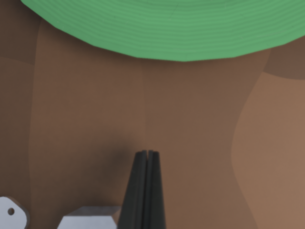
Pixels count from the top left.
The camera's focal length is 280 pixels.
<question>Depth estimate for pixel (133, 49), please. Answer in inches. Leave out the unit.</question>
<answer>5.3</answer>
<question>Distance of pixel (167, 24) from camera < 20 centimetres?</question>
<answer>Yes.</answer>
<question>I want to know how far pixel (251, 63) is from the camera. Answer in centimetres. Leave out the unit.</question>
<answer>14.2</answer>
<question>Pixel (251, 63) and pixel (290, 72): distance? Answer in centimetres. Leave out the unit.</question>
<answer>2.0</answer>
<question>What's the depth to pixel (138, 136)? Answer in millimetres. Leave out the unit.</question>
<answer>149</answer>
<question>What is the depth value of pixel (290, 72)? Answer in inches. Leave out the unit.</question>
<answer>5.4</answer>
